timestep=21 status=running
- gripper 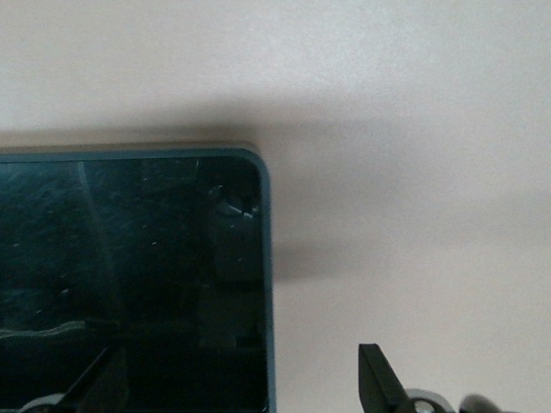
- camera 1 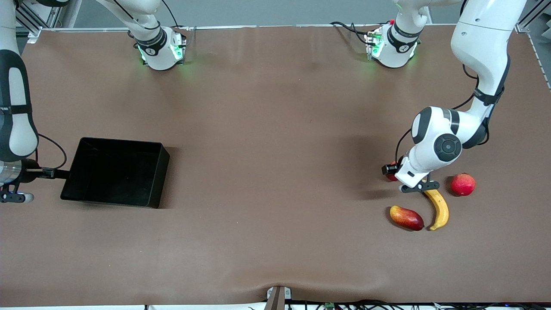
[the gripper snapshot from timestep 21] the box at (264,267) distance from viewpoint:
27.5 cm
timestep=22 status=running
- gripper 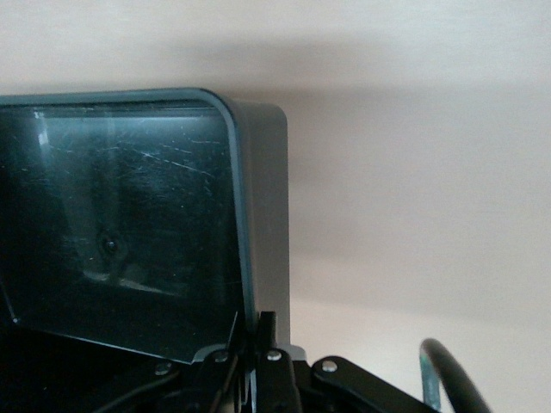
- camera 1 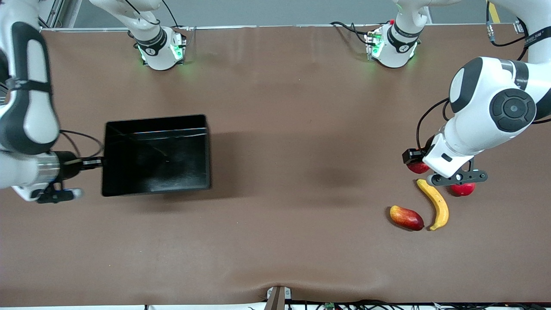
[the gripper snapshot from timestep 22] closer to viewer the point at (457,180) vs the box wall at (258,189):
The box wall at (258,189)
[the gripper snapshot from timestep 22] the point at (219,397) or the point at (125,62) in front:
The point at (219,397)
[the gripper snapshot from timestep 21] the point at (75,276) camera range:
28.0 cm
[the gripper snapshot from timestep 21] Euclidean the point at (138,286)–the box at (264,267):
9.2 cm
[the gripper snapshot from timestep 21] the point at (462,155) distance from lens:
26.0 cm
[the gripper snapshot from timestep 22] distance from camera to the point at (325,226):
39.6 cm
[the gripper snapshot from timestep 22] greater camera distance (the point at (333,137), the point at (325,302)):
The point at (325,302)
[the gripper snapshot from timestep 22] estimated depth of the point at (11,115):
22.3 cm
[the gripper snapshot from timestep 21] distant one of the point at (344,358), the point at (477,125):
The point at (344,358)
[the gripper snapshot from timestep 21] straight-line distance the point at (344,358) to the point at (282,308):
6.5 cm
